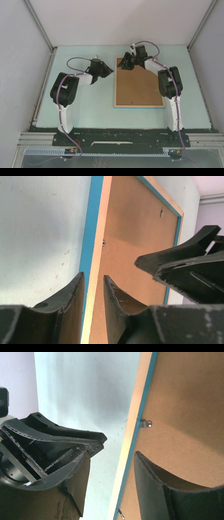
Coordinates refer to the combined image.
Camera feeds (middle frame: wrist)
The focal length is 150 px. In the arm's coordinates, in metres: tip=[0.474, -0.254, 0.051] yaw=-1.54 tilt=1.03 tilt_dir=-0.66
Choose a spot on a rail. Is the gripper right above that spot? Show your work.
Rail: at (97, 246)
Spot straight below the gripper: (68, 272)
Offset right in the picture ≈ 0.030 m
Offset up in the picture ≈ 0.029 m
Picture right, in the arm's axes = (cos(yaw), sin(yaw)) = (cos(-1.54), sin(-1.54)) = (0.031, -1.000)
Picture up, in the arm's axes = (-sin(yaw), cos(yaw)) = (1.000, 0.031)
Move = offset right · picture right + offset up · picture up = 0.030 · (0.031, -1.000) + 0.029 · (1.000, 0.031) = (0.030, -0.029) m
Target = tip + move = (0.474, -0.254) + (0.030, -0.029) = (0.504, -0.283) m
Distance to move = √(0.030² + (-0.029)²) = 0.042 m
Lined up (within 0.02 m)? 0.042 ≥ 0.02, so no
